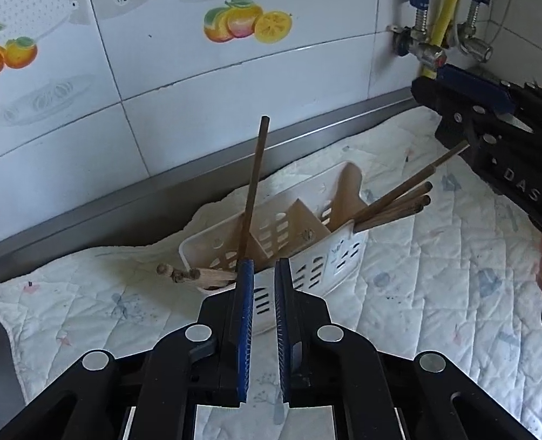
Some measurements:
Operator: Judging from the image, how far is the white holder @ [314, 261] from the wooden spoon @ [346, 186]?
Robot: 0.099 metres
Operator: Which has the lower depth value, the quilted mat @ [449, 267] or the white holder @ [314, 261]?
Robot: the white holder
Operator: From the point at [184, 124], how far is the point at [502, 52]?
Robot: 0.607 metres
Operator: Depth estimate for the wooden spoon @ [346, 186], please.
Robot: 0.357 metres
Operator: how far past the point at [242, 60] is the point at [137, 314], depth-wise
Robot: 0.062 metres
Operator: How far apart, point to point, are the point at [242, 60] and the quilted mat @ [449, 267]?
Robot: 0.376 metres
